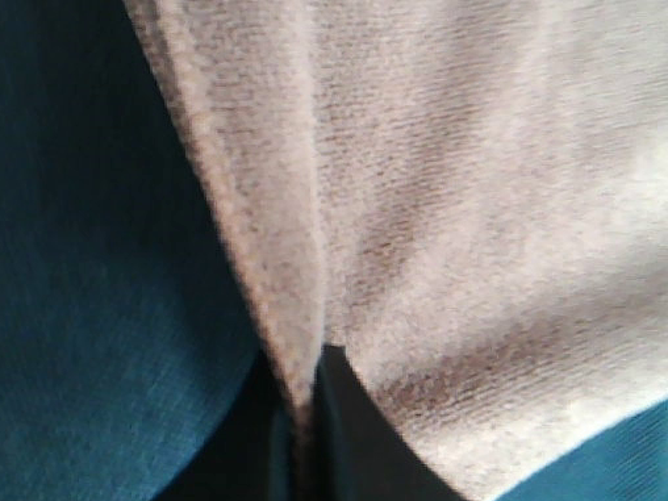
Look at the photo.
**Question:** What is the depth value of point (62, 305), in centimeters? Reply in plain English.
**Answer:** Looks like 11.6 cm.

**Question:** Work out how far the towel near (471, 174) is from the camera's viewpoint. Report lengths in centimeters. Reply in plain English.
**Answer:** Somewhere near 15.1 cm.

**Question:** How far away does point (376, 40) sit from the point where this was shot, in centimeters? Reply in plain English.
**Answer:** 13.4 cm or so.

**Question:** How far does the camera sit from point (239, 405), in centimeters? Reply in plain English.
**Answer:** It's 9.4 cm away.

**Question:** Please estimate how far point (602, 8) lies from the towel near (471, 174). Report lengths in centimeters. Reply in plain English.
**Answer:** 5.4 cm

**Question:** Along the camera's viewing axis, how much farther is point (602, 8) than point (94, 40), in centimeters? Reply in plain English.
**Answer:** 5.6 cm.

